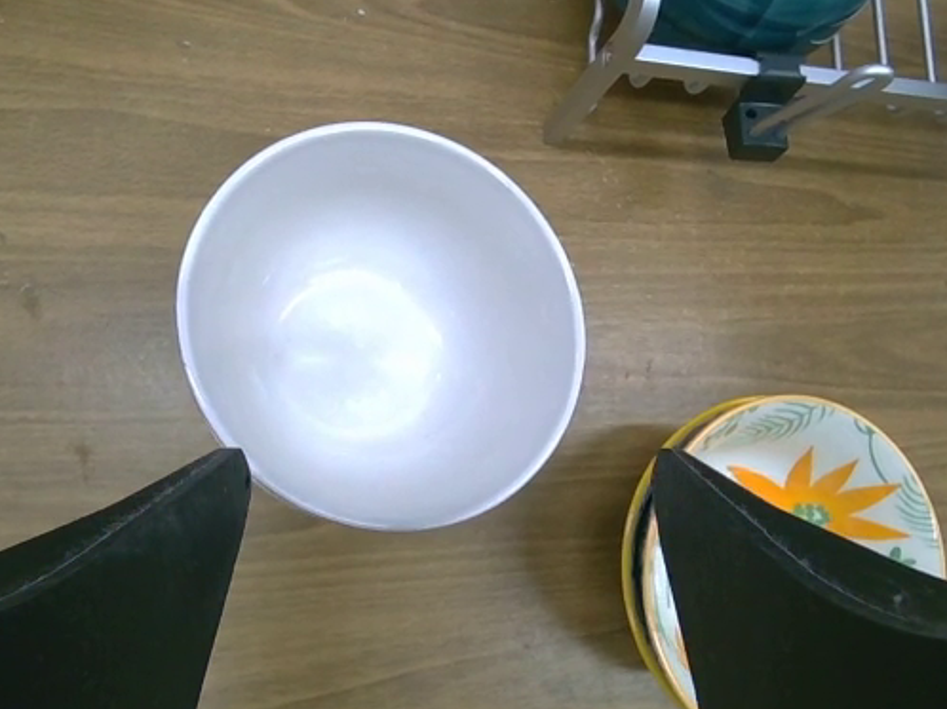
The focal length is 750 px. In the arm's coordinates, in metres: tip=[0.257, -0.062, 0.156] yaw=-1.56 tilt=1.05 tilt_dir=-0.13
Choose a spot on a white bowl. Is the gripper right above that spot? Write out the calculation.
White bowl: at (381, 322)
Where the gripper would land: (397, 477)
Gap right in the image ~ -0.002 m
Gap up in the image ~ 0.054 m
Image right, in the arm's axes = (cos(yaw), sin(yaw)) = (cos(-1.56), sin(-1.56)) = (0.011, -1.000)
Image up, in the arm's axes = (-sin(yaw), cos(yaw)) = (1.000, 0.011)
Move = gap right * image right + gap up * image up = -0.002 * (0.011, -1.000) + 0.054 * (1.000, 0.011) = (0.054, 0.003) m
New position = tip + move = (0.257, -0.062) + (0.054, 0.003) = (0.311, -0.059) m
Length of the move = sqrt(0.054**2 + 0.003**2) = 0.054 m
Lined up (within 0.02 m)? 0.054 >= 0.02, so no
